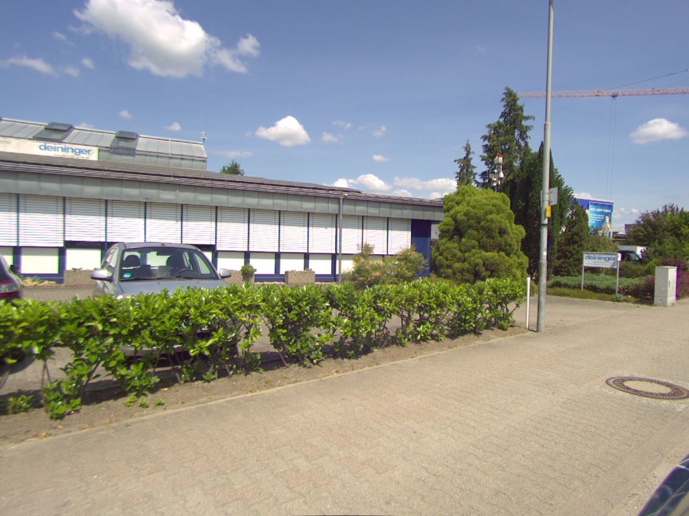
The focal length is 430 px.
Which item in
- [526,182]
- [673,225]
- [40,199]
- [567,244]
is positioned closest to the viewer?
[40,199]

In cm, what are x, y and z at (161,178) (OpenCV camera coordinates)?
(-582, -243, 1358)

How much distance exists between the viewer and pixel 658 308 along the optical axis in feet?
36.2

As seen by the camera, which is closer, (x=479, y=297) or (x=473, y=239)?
(x=479, y=297)

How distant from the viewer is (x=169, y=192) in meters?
13.8

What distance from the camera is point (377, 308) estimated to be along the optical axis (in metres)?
6.06

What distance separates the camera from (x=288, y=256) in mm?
15956

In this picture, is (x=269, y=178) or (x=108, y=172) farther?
(x=269, y=178)

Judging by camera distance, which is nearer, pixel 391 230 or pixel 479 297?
pixel 479 297

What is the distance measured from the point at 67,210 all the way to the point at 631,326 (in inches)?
592

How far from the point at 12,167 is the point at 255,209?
7.00m

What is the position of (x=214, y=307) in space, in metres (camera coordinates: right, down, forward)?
(-1.31, 0.48, 4.33)

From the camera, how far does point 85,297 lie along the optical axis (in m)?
3.86

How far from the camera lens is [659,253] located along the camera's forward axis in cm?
2777

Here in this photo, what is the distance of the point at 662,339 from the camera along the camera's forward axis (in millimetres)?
7104

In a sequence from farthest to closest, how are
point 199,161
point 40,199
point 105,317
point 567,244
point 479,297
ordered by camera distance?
point 199,161, point 567,244, point 40,199, point 479,297, point 105,317

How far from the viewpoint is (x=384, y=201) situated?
16948mm

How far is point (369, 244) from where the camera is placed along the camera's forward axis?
15.0m

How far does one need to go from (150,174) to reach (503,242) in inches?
466

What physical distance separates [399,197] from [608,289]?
7.95m

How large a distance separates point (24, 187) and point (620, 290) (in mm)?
18238

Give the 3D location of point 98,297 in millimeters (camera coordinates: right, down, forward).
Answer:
(-2209, 343, 3850)

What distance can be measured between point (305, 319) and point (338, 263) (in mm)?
8228
